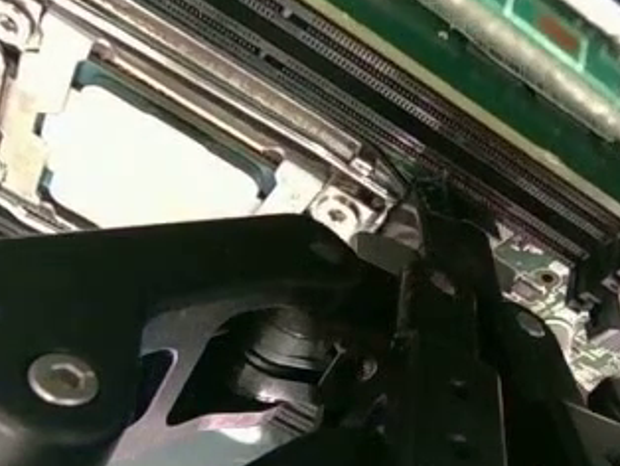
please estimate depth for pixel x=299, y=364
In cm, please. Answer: 11.2 centimetres
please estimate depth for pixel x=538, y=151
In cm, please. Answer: 9.6 centimetres
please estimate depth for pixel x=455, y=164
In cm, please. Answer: 14.2 centimetres
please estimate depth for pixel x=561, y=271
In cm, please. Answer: 15.7 centimetres
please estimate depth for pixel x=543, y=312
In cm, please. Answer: 16.9 centimetres
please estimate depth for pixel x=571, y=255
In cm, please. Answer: 14.7 centimetres
